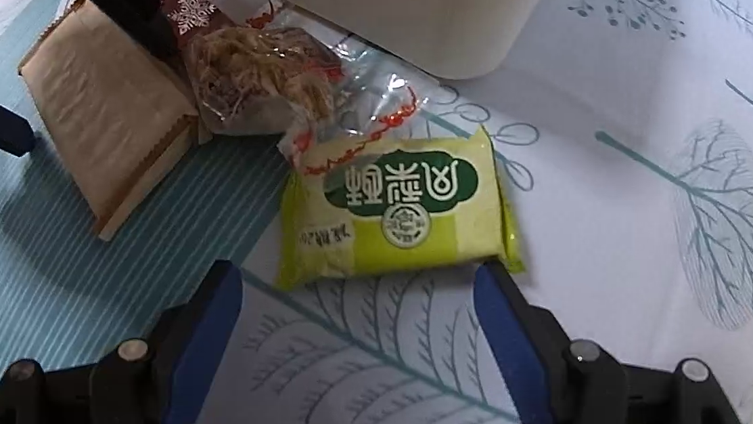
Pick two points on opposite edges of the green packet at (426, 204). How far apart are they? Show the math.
True span ≈ 6.9 cm
Edges: (281, 216), (505, 198)
Span in pixels = √((505 − 281)² + (216 − 198)²) = 225 px
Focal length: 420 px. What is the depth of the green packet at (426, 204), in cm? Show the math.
Distance = focal length × true span / span in pixels = 420 × 6.9 / 225 = 12.9 cm
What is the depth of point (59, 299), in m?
0.122
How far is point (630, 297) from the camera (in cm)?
11.9
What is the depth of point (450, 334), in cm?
11.9
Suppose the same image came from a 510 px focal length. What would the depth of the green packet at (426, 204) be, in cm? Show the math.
Distance = focal length × true span / span in pixels = 510 × 6.9 / 225 = 15.6 cm
